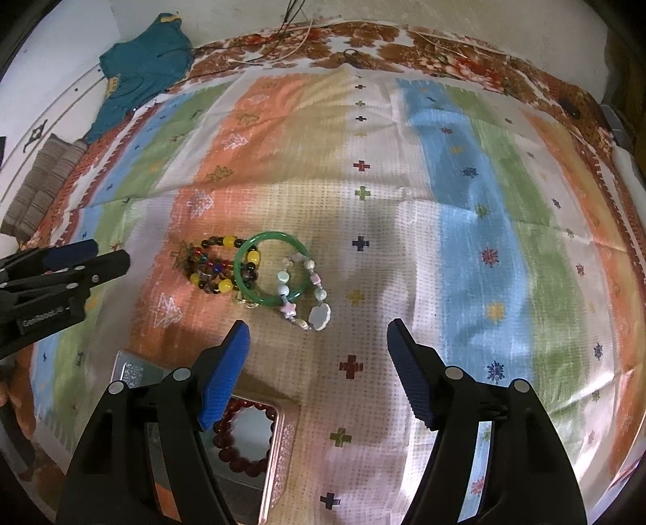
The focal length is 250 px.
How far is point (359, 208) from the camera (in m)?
0.25
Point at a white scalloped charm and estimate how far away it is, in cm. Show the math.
Pixel: (319, 316)
Endpoints: (313, 328), (326, 303)
Apparent span = sqrt((326 - 313)^2 + (328 - 303)^2) = 28 px
Physical span ≈ 2.4 cm
Distance from the camera = focal length * physical span / apparent span = 250 * 2.4 / 28 = 21.4 cm
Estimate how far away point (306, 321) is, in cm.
21.1
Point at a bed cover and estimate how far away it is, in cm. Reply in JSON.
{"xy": [451, 190], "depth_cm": 25.4}
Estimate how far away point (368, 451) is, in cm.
14.3
